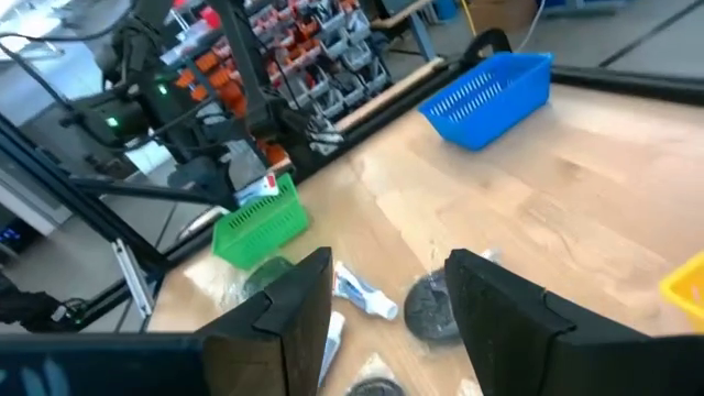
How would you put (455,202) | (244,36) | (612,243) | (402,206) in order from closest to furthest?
(612,243) < (455,202) < (402,206) < (244,36)

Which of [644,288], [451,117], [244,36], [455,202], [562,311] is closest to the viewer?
[562,311]

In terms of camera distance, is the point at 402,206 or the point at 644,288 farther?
the point at 402,206

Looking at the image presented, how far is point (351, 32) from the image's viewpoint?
209.4 cm

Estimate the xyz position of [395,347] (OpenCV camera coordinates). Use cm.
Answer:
(3.5, 12.7, 31.1)

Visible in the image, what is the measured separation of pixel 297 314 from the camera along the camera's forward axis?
6.6 cm

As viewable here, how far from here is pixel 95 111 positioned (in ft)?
1.356

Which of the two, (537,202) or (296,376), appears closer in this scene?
(296,376)

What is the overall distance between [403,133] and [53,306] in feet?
2.478

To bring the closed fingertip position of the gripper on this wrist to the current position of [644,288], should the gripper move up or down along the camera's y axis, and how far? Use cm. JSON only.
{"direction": "down", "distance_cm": 4.2}

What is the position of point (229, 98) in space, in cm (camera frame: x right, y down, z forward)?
(-93.0, -76.7, 263.4)

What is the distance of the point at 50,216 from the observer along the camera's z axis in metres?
4.228

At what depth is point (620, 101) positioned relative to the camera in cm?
40.0

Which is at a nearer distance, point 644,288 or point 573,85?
point 644,288

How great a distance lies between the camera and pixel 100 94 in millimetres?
433

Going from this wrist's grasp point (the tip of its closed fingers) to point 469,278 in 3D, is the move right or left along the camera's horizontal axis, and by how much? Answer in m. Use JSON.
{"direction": "right", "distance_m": 0.018}

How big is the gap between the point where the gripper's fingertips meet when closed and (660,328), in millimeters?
223

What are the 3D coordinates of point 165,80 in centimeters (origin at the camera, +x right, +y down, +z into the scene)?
(-25.6, -16.4, 47.9)

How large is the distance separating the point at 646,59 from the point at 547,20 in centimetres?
131.8

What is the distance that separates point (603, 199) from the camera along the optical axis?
1.033 feet

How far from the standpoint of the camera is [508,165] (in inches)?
16.42

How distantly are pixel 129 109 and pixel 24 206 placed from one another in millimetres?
5006

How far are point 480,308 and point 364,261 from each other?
0.341 metres

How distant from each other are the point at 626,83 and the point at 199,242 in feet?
2.335

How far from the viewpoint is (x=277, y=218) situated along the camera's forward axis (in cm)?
52.3

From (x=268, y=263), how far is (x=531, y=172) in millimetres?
363

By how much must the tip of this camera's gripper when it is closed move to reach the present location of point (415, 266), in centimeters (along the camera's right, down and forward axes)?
(5.3, 4.9, 26.4)
